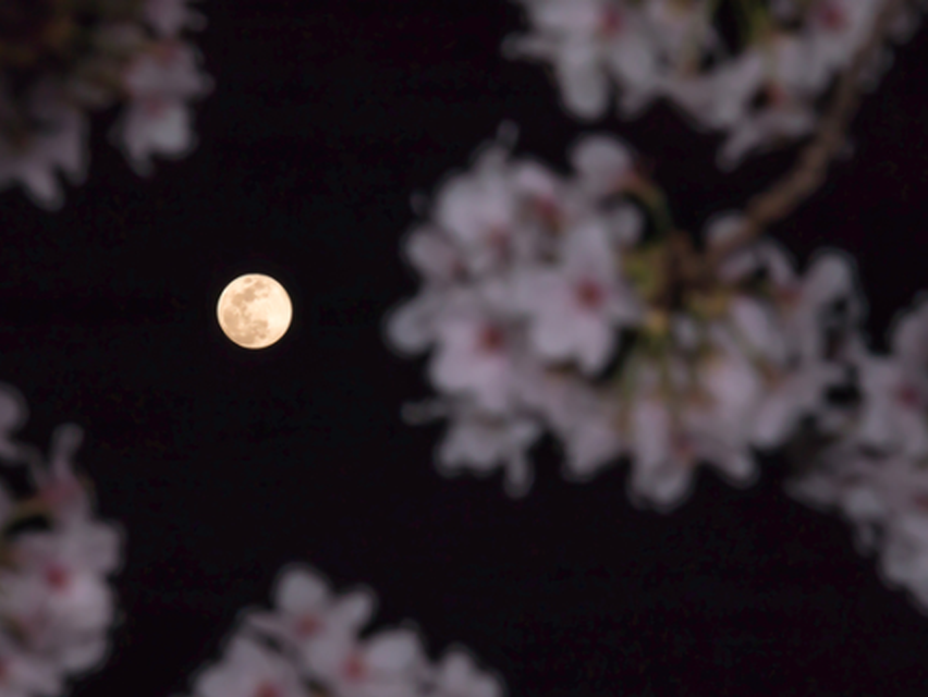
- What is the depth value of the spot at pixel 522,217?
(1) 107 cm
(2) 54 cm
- 2
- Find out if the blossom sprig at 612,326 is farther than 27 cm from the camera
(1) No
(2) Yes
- 2
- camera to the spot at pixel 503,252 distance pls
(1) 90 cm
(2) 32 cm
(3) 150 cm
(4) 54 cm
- 4
